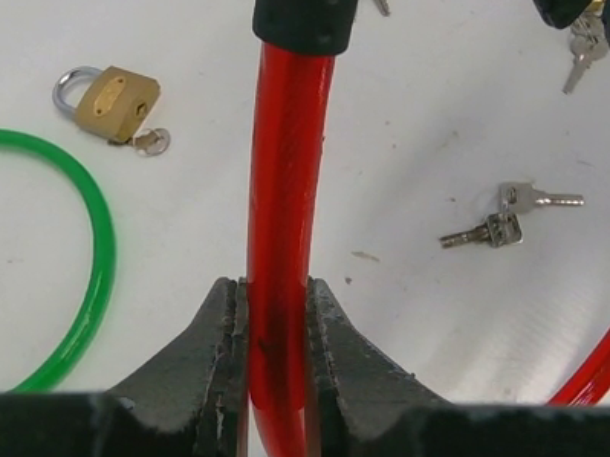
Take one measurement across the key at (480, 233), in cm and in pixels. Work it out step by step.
Actual span ≈ 4.1 cm
Endpoints: (440, 240), (518, 227)
Span in the image = √((518 - 440)² + (240 - 227)²) = 79 px
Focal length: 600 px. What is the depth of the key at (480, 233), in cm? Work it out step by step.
Depth = focal length × actual span / span in the image = 600 × 4.1 / 79 = 31.1 cm
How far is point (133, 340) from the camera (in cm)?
33.0
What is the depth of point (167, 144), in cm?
38.3
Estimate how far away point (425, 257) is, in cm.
31.6
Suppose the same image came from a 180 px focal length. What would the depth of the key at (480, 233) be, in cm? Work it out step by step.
Depth = focal length × actual span / span in the image = 180 × 4.1 / 79 = 9.3 cm
